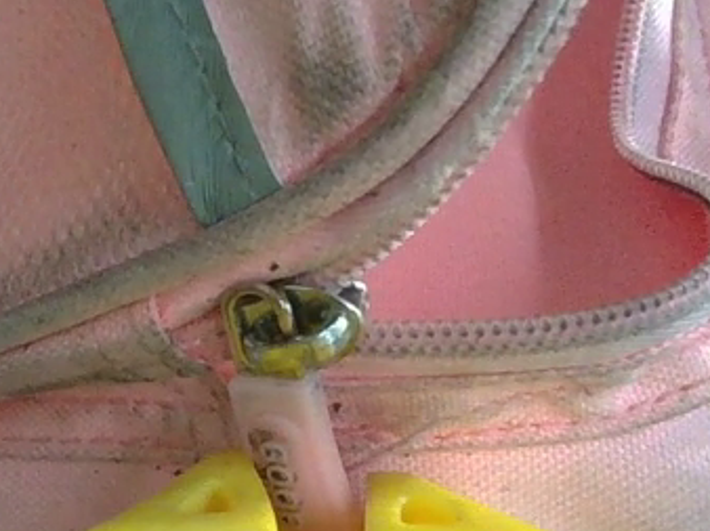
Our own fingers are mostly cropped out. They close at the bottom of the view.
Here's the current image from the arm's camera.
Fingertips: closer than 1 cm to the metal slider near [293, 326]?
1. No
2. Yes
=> 1
